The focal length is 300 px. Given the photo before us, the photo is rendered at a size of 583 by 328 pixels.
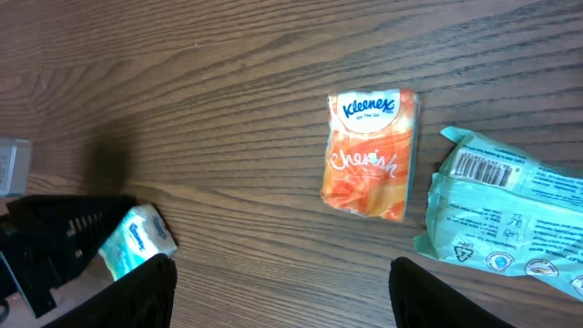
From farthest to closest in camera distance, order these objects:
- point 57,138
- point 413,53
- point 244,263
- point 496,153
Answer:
1. point 57,138
2. point 244,263
3. point 413,53
4. point 496,153

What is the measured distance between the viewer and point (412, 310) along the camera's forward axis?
0.259 ft

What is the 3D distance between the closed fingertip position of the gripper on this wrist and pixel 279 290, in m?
0.17

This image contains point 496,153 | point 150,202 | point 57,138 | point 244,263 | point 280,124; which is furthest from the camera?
point 57,138

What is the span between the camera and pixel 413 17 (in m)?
0.18

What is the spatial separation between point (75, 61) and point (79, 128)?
0.07m

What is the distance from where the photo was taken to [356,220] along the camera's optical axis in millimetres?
209

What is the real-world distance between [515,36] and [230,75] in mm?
187

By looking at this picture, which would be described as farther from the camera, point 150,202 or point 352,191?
point 150,202

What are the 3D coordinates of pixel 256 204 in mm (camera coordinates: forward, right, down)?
(242, -26, 34)

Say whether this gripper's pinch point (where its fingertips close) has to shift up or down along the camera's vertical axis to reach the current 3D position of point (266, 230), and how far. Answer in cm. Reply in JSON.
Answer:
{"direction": "down", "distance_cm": 2.0}

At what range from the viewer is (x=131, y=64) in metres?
0.28

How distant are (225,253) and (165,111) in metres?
0.14

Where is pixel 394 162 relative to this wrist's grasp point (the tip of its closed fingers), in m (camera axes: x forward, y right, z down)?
(0.071, 0.060, -0.035)

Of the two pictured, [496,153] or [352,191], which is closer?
[496,153]

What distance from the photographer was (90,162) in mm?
326

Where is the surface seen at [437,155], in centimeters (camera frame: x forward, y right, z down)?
(18.3, 9.2, -0.4)

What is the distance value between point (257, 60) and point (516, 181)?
0.18 meters

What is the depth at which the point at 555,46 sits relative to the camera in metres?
0.15

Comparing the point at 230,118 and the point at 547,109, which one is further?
the point at 230,118

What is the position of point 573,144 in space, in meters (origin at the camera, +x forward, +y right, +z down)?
(0.155, 0.151, -0.010)

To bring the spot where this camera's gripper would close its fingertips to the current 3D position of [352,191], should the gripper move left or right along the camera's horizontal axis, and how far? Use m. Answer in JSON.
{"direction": "right", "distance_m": 0.039}

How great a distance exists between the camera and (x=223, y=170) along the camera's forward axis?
0.25 metres

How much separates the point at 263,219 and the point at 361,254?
3.18 inches

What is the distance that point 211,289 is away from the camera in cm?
27.5

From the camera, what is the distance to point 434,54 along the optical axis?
17.7 cm

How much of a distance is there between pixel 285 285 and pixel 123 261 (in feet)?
0.51
